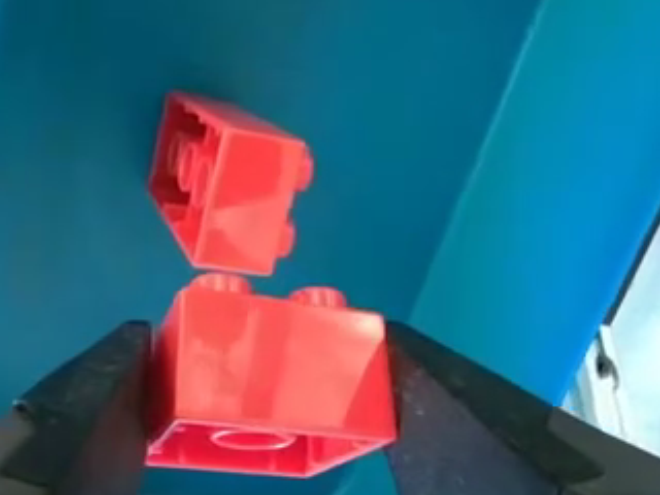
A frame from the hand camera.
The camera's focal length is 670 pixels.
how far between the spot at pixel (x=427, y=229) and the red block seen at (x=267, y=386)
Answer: 0.168 metres
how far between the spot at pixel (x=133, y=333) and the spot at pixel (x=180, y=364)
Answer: 0.011 metres
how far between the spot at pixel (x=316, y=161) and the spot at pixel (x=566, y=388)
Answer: 0.102 metres
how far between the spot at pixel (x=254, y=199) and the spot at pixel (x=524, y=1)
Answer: 0.139 metres
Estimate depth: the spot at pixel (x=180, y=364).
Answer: 0.089 metres
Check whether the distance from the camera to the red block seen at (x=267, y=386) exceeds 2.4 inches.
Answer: Yes
